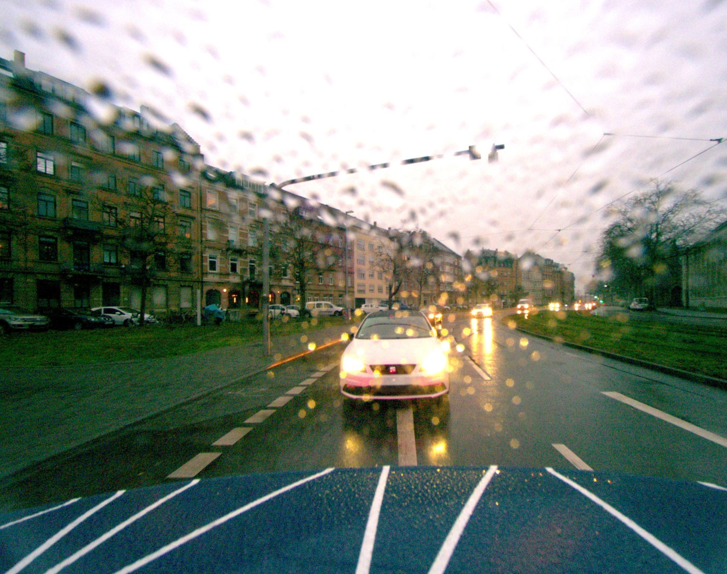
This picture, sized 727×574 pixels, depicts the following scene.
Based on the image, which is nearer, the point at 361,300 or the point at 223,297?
the point at 223,297

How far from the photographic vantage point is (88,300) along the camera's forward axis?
30.0 m

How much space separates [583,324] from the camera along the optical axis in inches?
760

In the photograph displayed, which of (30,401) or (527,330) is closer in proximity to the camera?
(30,401)

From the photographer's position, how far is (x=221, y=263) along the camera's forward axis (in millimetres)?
39318

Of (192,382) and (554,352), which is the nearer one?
(192,382)

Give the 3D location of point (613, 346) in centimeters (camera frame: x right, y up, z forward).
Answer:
(817, -195, 962)

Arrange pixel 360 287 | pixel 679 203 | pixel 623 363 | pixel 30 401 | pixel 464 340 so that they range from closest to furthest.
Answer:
pixel 30 401
pixel 623 363
pixel 464 340
pixel 679 203
pixel 360 287

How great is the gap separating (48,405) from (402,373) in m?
5.99

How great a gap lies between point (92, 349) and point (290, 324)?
13.1m

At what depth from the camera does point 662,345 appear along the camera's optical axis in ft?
32.2

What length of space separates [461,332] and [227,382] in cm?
1345

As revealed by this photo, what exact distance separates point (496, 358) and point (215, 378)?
24.9ft

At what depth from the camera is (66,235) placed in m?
28.9

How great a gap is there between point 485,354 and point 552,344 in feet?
10.9

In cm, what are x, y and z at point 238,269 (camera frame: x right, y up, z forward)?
(-1529, 200, 4110)

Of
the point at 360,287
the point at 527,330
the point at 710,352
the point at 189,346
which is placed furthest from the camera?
the point at 360,287

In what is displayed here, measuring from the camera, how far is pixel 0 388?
6.68 m

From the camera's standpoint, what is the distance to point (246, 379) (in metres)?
7.85

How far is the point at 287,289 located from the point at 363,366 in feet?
141

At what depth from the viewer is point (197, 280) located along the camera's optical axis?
36952mm

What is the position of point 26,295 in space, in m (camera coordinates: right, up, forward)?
(-26.08, -0.77, 26.97)

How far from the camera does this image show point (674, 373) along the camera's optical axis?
5.93 m
